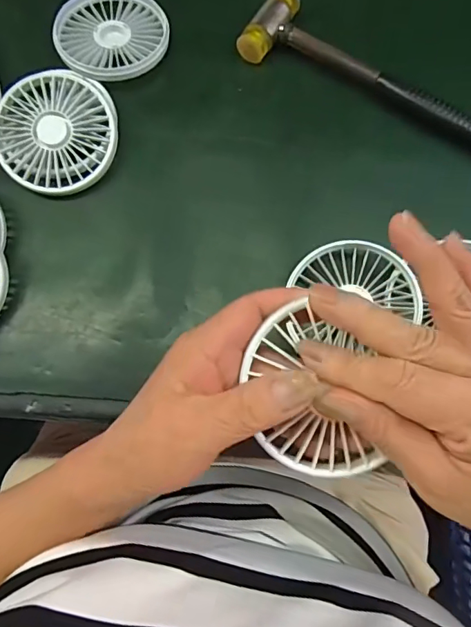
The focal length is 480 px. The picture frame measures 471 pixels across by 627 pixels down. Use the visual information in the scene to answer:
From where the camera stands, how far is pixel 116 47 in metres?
0.376

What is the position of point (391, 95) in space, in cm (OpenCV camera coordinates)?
(11.6, -16.3, 35.5)

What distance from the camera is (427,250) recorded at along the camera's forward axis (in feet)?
0.675

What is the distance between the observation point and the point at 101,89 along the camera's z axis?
0.361 metres

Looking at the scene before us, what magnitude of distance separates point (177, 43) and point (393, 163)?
0.196 m

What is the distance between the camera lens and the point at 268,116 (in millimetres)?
369

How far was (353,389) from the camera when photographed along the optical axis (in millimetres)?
202

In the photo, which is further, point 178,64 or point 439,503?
point 178,64

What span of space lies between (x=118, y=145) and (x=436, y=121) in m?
0.236

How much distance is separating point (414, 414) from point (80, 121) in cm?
30.2

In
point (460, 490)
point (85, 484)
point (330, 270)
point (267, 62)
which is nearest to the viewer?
point (460, 490)

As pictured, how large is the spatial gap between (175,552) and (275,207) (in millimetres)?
235

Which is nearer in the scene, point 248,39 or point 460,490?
point 460,490

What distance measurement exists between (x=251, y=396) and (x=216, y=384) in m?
0.025

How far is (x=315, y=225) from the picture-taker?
0.357 meters

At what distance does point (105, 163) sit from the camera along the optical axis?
0.355 meters

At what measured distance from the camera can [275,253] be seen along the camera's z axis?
0.350m

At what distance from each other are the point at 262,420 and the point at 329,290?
62 mm

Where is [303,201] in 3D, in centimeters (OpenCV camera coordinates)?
(5.1, -8.4, 35.8)

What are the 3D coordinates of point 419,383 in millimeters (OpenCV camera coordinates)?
(73, 28, 193)

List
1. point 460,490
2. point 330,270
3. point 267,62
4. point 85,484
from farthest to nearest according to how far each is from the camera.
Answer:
point 267,62, point 330,270, point 85,484, point 460,490

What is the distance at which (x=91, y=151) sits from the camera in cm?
35.3

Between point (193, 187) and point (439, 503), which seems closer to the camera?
point (439, 503)
